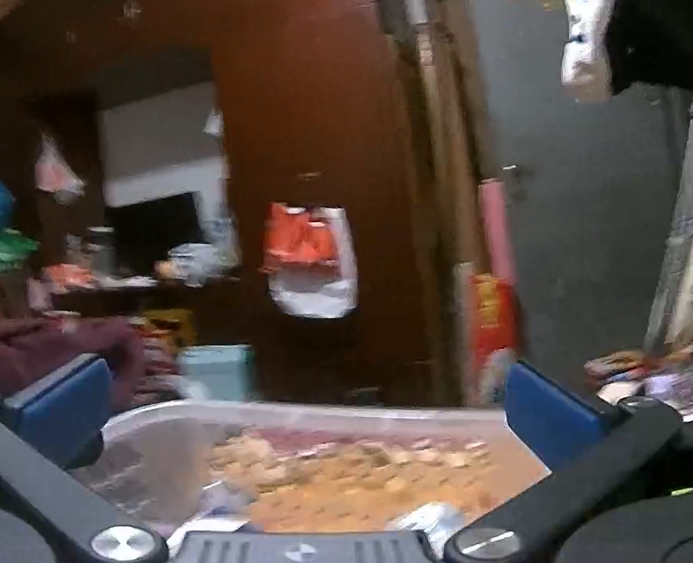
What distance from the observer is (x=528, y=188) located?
250.2cm

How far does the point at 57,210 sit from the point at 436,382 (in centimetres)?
214.3

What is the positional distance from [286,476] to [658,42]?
3.288ft

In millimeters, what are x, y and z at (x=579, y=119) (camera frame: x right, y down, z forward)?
(976, -651, 2391)

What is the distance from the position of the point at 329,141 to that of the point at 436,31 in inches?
31.25

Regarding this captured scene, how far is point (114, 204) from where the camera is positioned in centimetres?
341.7

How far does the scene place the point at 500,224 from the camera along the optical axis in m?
2.589

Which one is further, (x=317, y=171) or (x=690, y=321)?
(x=317, y=171)

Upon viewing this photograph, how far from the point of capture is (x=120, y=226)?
3149mm

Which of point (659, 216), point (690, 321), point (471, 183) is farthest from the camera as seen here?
point (471, 183)

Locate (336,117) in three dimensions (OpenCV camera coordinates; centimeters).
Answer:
(-3.9, -64.1, 238.1)

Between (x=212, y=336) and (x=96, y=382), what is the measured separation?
2665 millimetres

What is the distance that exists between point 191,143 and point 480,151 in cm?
152.2

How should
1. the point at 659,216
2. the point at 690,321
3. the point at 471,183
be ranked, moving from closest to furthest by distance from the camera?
the point at 690,321 → the point at 659,216 → the point at 471,183

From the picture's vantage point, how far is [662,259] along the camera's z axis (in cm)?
236.4

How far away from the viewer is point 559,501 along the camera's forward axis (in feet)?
0.224

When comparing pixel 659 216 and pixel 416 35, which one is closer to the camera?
pixel 659 216

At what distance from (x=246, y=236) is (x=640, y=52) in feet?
6.205

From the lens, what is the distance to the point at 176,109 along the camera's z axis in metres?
3.183

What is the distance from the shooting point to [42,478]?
0.069m

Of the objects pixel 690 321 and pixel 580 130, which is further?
pixel 580 130

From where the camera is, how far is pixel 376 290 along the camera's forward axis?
242.4 cm

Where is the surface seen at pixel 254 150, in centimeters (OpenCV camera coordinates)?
(-38.2, -54.3, 252.0)
